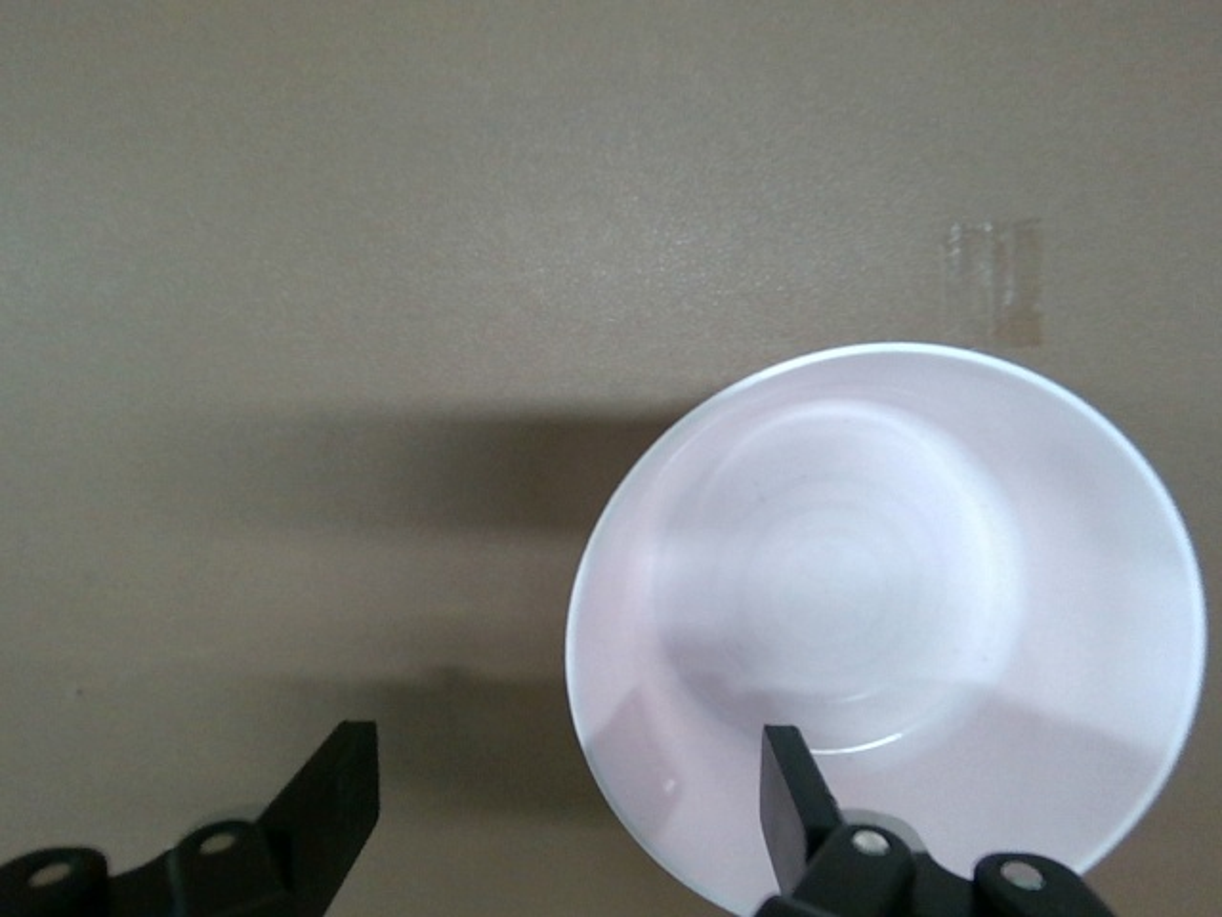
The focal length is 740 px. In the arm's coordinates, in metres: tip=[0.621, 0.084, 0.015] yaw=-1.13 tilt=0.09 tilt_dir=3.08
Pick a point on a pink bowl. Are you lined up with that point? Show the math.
Pink bowl: pixel (888, 616)
Where the gripper would land: (581, 690)
Offset right in the picture ≈ 0.076 m
Offset up in the picture ≈ 0.021 m
Picture right, in the arm's axes = (cos(yaw), sin(yaw)) = (cos(-1.13), sin(-1.13)) = (0.427, -0.904)
Picture up, in the arm's axes = (-sin(yaw), cos(yaw)) = (0.904, 0.427)
Move = offset right × picture right + offset up × picture up = 0.076 × (0.427, -0.904) + 0.021 × (0.904, 0.427) = (0.051, -0.060) m
Target = tip + move = (0.621, 0.084) + (0.051, -0.060) = (0.672, 0.024) m
Distance to move = √(0.051² + (-0.060)²) = 0.079 m
Lined up (within 0.02 m)? 0.079 ≥ 0.02, so no
